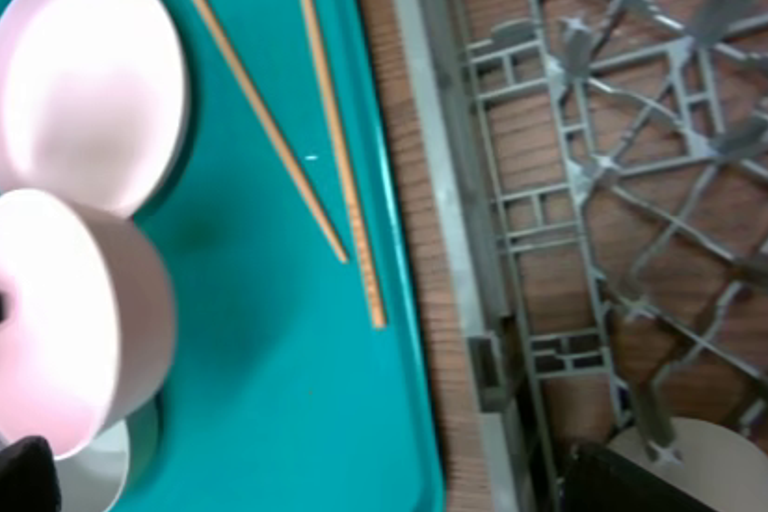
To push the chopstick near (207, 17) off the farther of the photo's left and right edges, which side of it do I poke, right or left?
left
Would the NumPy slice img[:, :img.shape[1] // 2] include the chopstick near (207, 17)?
yes
